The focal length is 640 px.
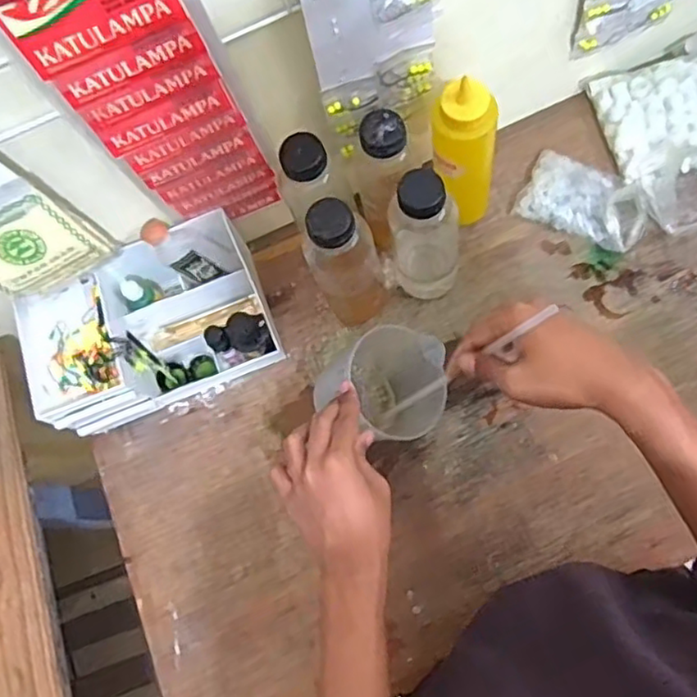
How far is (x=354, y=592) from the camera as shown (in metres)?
0.46

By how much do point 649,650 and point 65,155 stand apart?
0.55 metres

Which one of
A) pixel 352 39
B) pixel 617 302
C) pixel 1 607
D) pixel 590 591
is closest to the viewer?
pixel 590 591

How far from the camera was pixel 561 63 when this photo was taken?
0.68 m

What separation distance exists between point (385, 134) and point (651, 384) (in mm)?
295

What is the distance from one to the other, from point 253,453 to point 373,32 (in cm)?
41.6

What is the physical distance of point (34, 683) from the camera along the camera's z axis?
0.57m

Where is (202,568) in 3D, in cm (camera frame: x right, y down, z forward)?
(-14.5, 21.8, 65.1)

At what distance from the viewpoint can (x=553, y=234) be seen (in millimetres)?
696

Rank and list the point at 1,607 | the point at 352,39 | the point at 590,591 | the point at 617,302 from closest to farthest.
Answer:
the point at 590,591
the point at 352,39
the point at 1,607
the point at 617,302

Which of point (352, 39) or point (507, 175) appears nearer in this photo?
point (352, 39)

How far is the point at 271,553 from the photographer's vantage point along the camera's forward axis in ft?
2.13

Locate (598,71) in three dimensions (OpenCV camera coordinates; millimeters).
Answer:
(285, -316, 717)

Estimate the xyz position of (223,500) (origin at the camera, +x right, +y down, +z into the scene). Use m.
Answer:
(-0.129, 0.157, 0.675)

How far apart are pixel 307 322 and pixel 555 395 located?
0.34 m

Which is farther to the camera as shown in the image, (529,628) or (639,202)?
(639,202)

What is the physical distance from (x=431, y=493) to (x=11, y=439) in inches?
16.23

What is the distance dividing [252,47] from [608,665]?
477 millimetres

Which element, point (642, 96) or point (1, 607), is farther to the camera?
point (642, 96)

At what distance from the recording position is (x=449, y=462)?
647mm

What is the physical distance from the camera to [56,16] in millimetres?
376

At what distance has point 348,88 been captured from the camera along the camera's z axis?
21.60 inches

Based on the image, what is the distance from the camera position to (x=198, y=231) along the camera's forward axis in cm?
67.4
